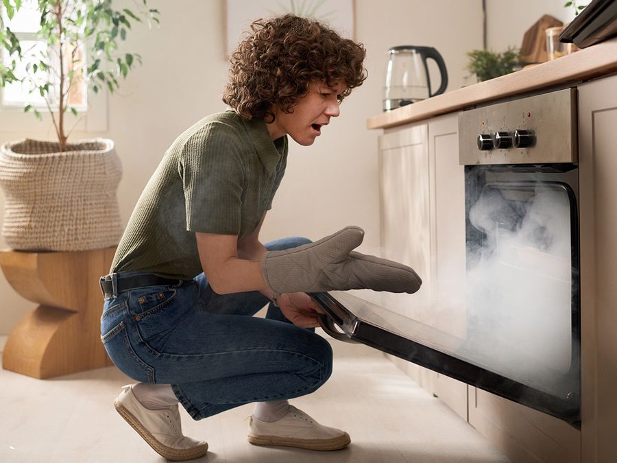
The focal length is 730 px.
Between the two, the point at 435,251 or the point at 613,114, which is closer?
the point at 613,114

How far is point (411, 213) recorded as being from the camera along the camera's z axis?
7.77 ft

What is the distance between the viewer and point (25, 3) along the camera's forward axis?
300cm

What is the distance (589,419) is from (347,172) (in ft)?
6.50

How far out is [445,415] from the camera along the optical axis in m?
2.09

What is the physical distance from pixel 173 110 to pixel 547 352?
2074 millimetres

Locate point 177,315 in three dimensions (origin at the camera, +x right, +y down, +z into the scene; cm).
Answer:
(-29, 19, 163)

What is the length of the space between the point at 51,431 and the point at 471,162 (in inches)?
53.5

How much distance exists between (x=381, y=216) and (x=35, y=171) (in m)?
1.28

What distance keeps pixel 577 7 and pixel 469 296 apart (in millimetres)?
973

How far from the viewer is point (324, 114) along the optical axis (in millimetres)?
1565

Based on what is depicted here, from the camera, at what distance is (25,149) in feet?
9.33

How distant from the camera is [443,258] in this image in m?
2.03

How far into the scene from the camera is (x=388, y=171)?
8.84ft

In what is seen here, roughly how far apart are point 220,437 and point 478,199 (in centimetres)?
93

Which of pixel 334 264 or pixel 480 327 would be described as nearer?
pixel 334 264

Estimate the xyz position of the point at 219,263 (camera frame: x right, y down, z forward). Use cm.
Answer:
(-18, 6, 146)

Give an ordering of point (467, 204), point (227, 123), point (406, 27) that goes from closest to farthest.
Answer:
point (227, 123) < point (467, 204) < point (406, 27)

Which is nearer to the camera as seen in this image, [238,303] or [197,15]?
[238,303]

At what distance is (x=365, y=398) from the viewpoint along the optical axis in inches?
89.7

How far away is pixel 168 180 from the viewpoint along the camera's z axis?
1611 millimetres

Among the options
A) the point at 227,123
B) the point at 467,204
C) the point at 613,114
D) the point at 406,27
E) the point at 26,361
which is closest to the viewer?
the point at 613,114

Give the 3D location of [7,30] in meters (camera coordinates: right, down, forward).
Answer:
(-1.04, -0.70, 2.55)
